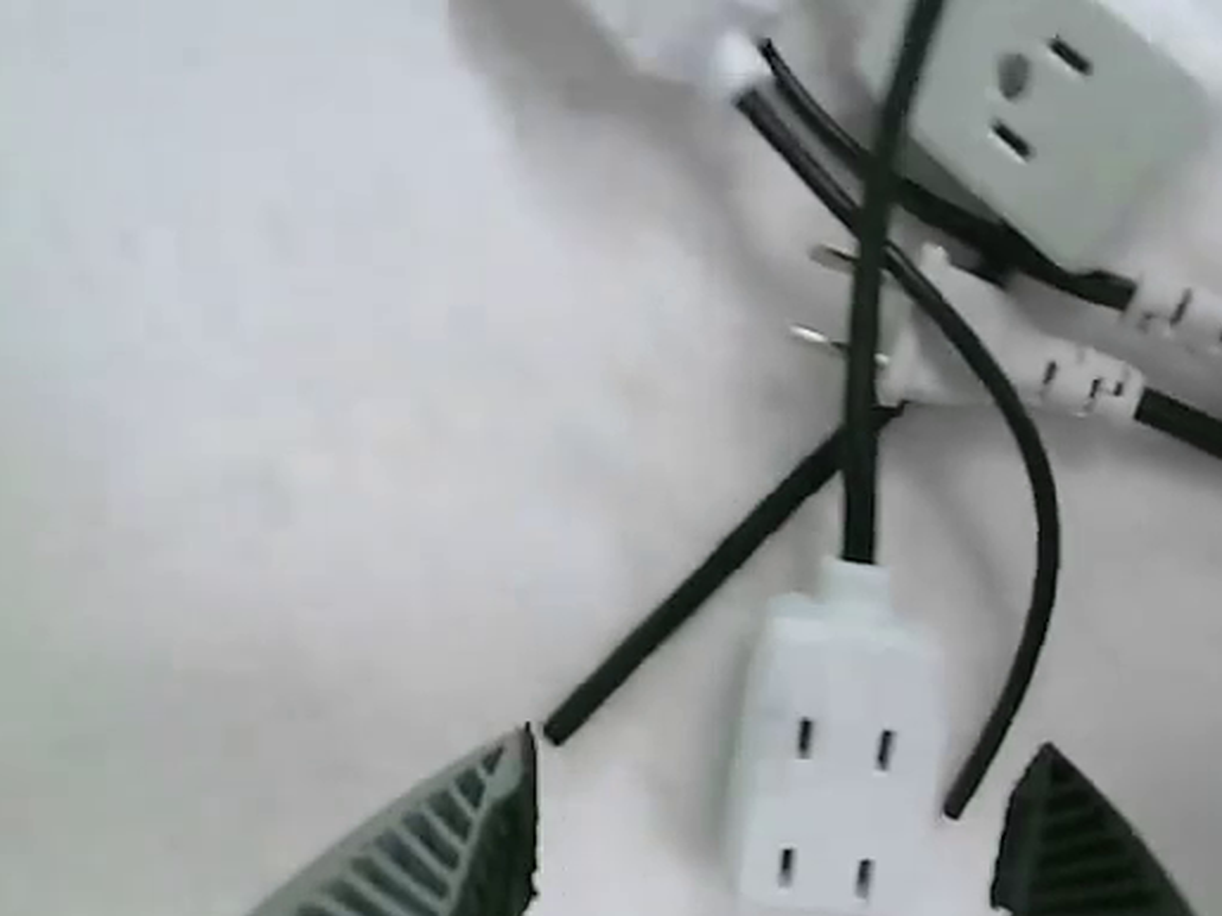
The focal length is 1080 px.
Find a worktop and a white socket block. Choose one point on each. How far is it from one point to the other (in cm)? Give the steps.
Worktop: at (129, 357), depth: about 17.0 cm
White socket block: at (831, 713), depth: about 16.2 cm
Difference across the image: about 12.2 cm
Depth difference = 17.0 - 16.2 = 0.8 cm
Distance = sqrt(difference across the image^2 + depth difference^2) = sqrt(12.2^2 + 0.8^2) = 12.2 cm
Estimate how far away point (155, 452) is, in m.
0.17
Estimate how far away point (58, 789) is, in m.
0.19
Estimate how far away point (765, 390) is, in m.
0.16
